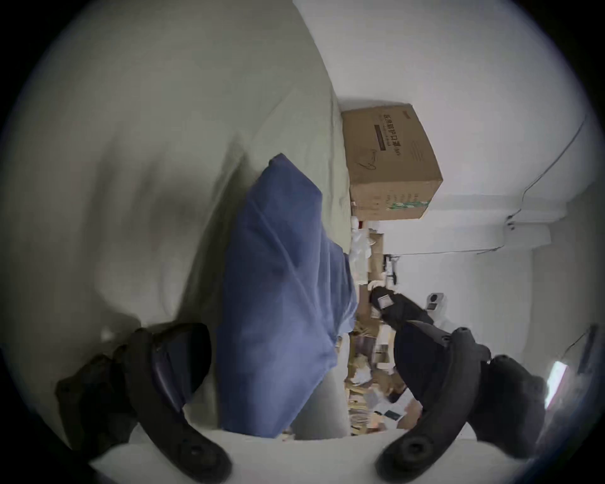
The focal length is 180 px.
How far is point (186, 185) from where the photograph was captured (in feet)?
0.236

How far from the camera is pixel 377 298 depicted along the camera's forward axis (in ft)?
0.818

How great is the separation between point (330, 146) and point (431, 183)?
2.096ft

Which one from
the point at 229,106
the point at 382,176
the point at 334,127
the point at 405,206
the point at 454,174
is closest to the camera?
the point at 229,106

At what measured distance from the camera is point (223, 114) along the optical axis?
3.41 inches

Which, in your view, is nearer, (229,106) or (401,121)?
(229,106)

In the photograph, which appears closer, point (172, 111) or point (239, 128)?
point (172, 111)

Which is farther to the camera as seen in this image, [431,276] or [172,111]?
[431,276]

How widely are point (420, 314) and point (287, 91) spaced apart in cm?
36.0

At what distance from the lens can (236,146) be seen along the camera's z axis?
10.2cm

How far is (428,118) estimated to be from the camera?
0.846m

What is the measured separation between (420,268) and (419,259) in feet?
0.439

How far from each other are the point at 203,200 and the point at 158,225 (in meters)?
0.029

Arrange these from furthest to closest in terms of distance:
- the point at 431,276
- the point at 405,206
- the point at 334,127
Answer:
1. the point at 431,276
2. the point at 405,206
3. the point at 334,127

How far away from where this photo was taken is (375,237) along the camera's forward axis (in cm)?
173.6

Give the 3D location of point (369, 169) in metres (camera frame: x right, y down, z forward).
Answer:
(0.333, -0.364, 0.809)

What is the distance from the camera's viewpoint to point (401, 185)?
2.518 ft

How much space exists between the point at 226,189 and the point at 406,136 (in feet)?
3.515

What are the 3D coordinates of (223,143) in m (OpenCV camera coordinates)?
(-0.047, -0.059, 0.090)

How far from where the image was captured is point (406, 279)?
2357 mm

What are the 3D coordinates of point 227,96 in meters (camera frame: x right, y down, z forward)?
(-0.050, -0.097, 0.086)

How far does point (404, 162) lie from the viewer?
75.1 centimetres

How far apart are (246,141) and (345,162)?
79.3 centimetres
